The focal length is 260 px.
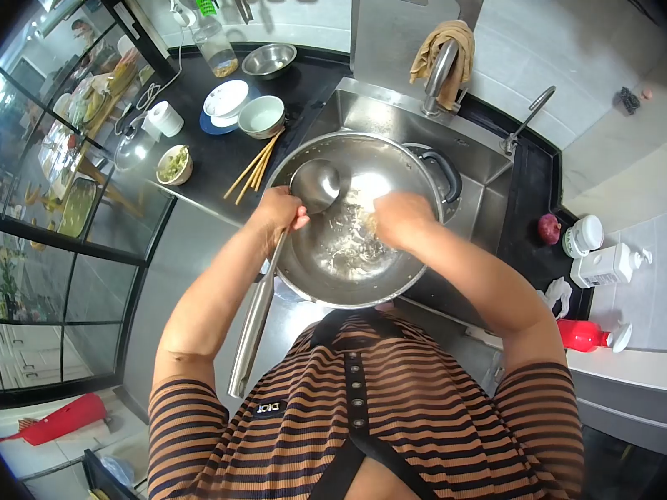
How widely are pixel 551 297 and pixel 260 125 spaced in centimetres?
86.9

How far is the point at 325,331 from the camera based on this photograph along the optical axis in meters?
0.370

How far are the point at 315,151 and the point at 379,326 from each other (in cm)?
29.9

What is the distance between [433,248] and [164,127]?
2.688ft

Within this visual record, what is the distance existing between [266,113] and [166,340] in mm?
564

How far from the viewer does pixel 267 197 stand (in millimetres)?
332

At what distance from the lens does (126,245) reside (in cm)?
137.2

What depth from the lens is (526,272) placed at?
506mm

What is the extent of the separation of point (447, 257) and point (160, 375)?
0.349m

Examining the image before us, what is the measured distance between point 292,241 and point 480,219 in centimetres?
57.1

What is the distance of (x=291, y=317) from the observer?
1255mm

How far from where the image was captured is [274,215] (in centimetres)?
31.4

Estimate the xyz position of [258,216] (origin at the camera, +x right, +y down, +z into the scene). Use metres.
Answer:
(-0.091, -0.041, 0.304)

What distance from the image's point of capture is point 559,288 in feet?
1.526

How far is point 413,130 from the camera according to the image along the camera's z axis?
2.436 feet

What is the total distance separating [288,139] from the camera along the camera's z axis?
0.607 metres

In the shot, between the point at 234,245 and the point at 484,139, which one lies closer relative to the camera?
the point at 234,245

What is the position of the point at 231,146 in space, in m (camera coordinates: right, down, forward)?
(-0.272, -0.275, 0.611)

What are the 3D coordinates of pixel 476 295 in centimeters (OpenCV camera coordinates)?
(16.3, 5.1, 25.8)
